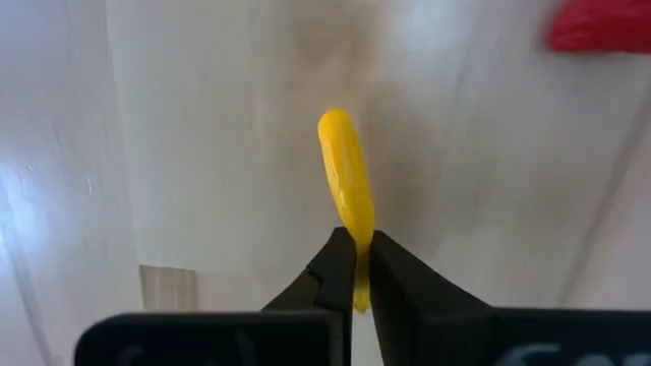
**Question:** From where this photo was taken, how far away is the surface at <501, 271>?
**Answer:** The camera is 120 millimetres from the surface at <501, 271>.

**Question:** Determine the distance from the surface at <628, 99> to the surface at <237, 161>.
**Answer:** I get 121 millimetres.

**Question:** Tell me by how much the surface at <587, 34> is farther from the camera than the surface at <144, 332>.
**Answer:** 54 millimetres.

